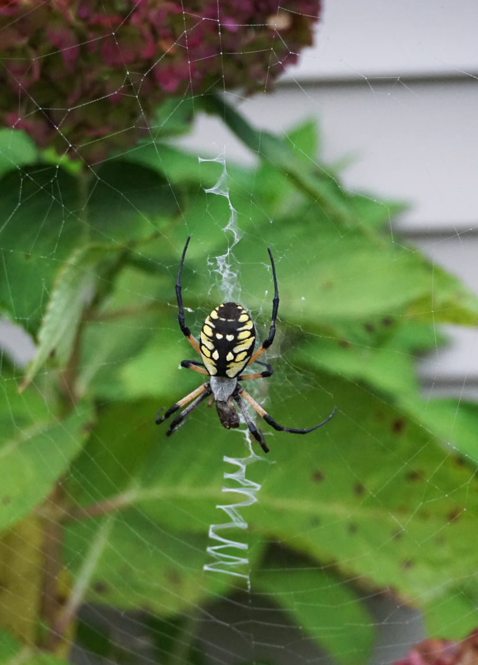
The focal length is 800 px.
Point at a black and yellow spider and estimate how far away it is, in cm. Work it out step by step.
Pixel: (228, 364)
Edge pixels: (190, 236), (266, 451)
Span in the image = sqrt((266 - 190)**2 + (451 - 236)**2) = 228 px
Actual span ~ 4.4 cm
Distance from the camera = focal length * actual span / span in the image = 800 * 4.4 / 228 = 15.4 cm
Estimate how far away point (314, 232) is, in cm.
13.1
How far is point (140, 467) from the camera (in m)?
0.152
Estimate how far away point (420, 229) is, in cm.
21.6
